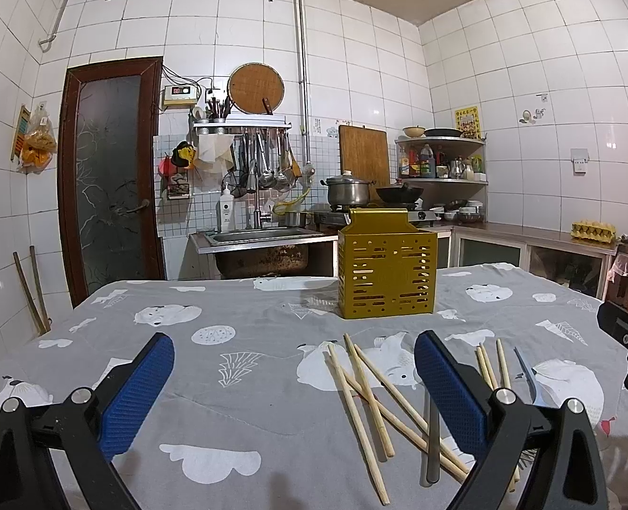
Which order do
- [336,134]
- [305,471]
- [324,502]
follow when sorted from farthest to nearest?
[336,134] > [305,471] > [324,502]

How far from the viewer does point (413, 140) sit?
2.090 metres

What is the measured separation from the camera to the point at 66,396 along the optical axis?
0.642 ft

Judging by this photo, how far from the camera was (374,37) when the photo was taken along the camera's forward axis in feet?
6.447

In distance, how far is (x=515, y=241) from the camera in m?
1.352

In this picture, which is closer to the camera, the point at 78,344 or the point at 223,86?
the point at 78,344

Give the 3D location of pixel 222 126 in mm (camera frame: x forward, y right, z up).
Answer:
(1494, -513, 734)

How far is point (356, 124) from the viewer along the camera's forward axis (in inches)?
78.75

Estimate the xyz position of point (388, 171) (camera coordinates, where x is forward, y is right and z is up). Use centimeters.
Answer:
(215.3, 58.4, 64.2)

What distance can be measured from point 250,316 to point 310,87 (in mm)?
1843

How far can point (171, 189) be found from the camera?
1358 mm

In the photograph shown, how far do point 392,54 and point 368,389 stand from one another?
270.2 cm

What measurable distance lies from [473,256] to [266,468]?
1.822 m

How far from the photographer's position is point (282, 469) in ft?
0.554

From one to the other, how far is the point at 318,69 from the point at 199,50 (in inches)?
33.41

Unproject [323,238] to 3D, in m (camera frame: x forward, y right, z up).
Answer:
(1.329, 0.045, 0.076)

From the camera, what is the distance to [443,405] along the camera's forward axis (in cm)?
8.0

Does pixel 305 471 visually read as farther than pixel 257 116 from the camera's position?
No

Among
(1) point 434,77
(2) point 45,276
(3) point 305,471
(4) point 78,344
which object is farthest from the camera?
(1) point 434,77

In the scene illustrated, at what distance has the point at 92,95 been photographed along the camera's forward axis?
3.852 ft

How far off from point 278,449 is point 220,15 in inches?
87.72

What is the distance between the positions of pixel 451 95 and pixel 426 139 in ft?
2.119
